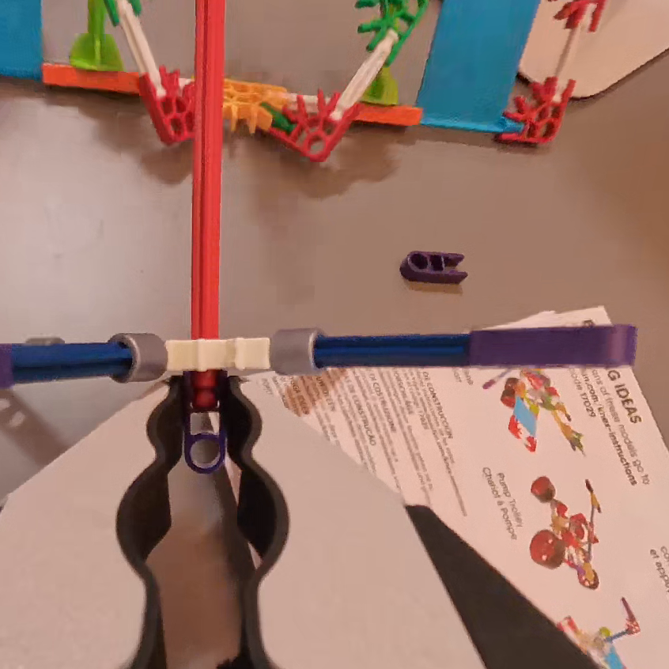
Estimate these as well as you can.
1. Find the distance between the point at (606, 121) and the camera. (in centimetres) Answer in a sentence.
I'd say 33.1 cm.
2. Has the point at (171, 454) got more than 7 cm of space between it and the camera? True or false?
True
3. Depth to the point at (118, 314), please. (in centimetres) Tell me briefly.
About 20.6 cm.
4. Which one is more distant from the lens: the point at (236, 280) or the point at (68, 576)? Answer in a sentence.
The more distant is the point at (236, 280).
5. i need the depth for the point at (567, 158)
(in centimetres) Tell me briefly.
Around 31.2 cm.
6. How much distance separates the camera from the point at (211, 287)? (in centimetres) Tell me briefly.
Estimated at 14.2 cm.
